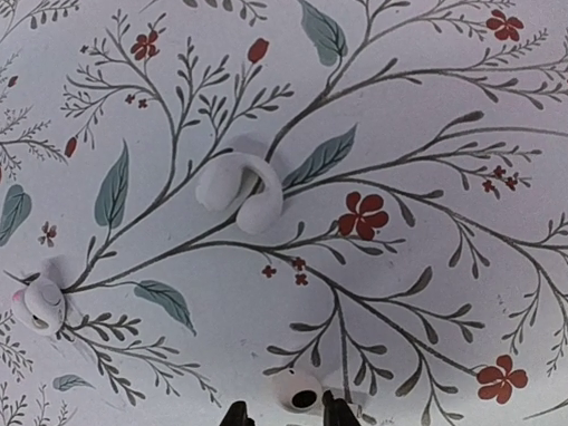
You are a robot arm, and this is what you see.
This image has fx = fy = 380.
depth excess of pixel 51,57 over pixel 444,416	3.5cm
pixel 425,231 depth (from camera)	11.4cm
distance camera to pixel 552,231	10.7cm
